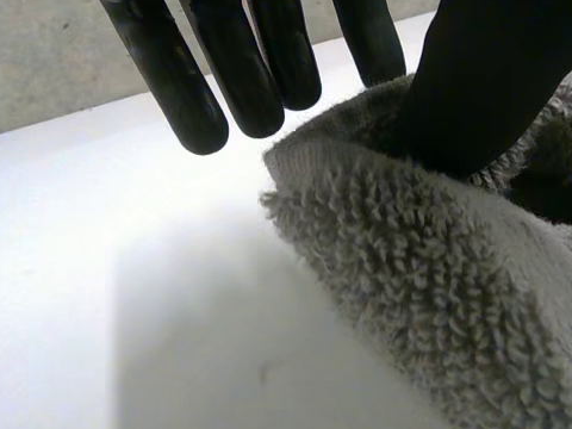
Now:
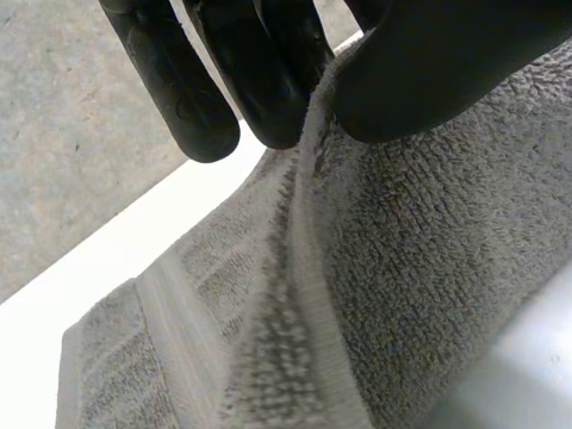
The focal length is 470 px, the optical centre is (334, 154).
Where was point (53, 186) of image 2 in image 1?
[26, 55]
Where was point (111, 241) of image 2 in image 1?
[64, 133]
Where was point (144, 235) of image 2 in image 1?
[99, 139]
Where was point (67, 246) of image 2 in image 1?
[19, 121]
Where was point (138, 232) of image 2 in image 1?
[94, 135]
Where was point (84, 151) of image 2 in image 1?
[71, 32]
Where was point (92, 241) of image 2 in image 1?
[46, 126]
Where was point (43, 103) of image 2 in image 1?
out of view
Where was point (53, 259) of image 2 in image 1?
out of view
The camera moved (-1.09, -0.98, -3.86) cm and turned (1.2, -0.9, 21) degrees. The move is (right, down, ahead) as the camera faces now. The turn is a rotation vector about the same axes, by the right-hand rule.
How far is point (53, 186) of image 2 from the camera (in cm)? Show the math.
Match in image 1: (26, 55)
Lens distortion: small
Corrected for the turn = (26, 55) rotated by (-1.2, 0.9, -21) degrees = (24, 180)
Parallax in x = 24 - 53 = -29 px
Pixels from centre = 24 - 334 = -310 px
Depth = (focal length · move right - pixels from centre · move ahead) / parallax = (470 · (-1.09) - (-310) · (-3.86)) / (-29) = (-512.3 - 1196.6) / (-29) = -1708.9 / (-29) = 58.9 cm
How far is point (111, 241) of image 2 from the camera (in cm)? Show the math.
Match in image 1: (64, 133)
Lens distortion: small
Corrected for the turn = (64, 133) rotated by (-1.2, 0.9, -21) degrees = (85, 239)
Parallax in x = 85 - 111 = -26 px
Pixels from centre = 85 - 334 = -249 px
Depth = (focal length · move right - pixels from centre · move ahead) / parallax = (470 · (-1.09) - (-249) · (-3.86)) / (-26) = (-512.3 - 961.14) / (-26) = -1473.44 / (-26) = 56.7 cm
